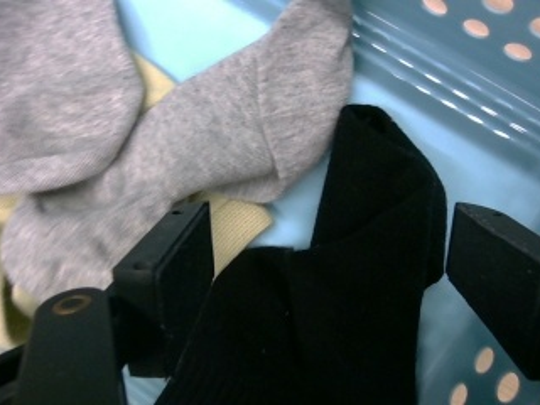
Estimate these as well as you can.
| the black sock at (338, 279) z-depth (mm) | 124 |
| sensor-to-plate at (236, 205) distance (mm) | Plate not found |
